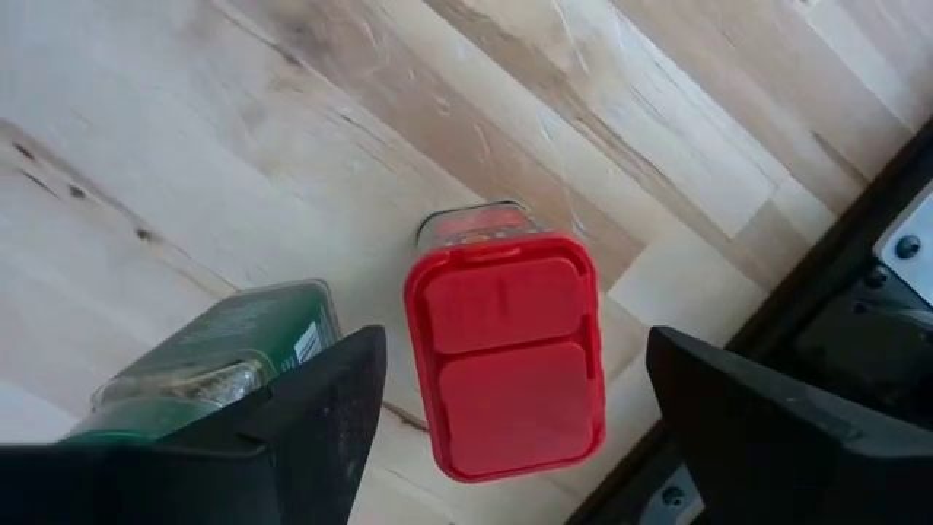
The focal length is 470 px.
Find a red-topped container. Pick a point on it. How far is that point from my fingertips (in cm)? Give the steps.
Where the fingertips would meet: pixel (522, 345), depth ≈ 10.9 cm
Red-topped container: pixel (503, 350), depth ≈ 11.7 cm
Forward = object depth − fingertip depth = 11.7 − 10.9 = 0.8 cm
Right of the fingertips ≈ -0.4 cm
Down from the fingertips ≈ 0.3 cm
Total distance = √(forward² + right² + down²) = √(0.8² + (-0.4)² + 0.3²) = 0.9 cm
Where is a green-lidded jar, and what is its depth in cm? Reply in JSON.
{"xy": [220, 358], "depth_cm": 12.1}
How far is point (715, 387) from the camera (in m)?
0.08
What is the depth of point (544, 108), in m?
0.18
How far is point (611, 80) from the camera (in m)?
0.18
